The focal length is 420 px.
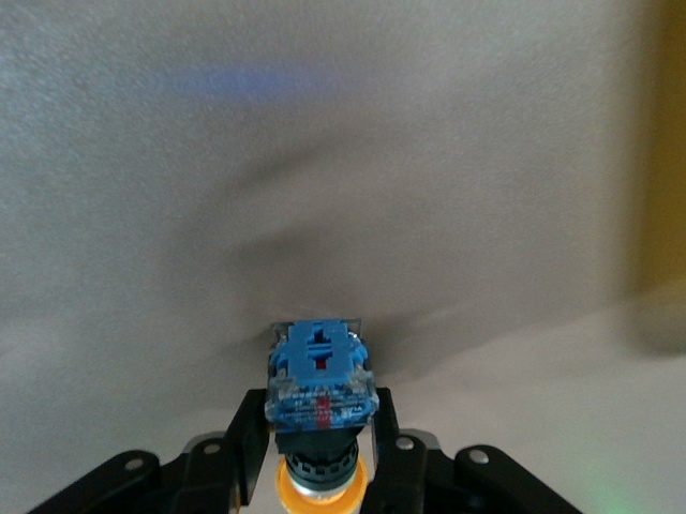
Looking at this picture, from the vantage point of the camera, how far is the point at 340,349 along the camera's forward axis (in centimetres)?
13.6

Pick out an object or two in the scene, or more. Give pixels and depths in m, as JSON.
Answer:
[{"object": "yellow-capped switch", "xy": [319, 369], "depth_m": 0.130}]

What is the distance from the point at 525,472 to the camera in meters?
0.10

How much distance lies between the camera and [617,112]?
4.41 inches

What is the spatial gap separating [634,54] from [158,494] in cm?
16.4

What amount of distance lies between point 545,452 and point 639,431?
0.05 metres

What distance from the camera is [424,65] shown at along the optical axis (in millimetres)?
102

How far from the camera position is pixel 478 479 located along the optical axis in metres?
0.10

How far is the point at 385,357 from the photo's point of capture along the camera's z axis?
163 millimetres

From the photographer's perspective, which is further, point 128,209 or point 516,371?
point 516,371

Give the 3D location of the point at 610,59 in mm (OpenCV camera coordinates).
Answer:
(67, -50, 104)

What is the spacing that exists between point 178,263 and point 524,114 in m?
0.11

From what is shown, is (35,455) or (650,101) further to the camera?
(35,455)

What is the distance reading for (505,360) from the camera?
170 millimetres

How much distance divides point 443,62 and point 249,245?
0.07 metres

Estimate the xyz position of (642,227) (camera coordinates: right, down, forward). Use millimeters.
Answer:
(97, -10, 135)

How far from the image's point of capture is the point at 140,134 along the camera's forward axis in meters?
0.11

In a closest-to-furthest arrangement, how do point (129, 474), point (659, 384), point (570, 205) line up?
point (129, 474) → point (570, 205) → point (659, 384)
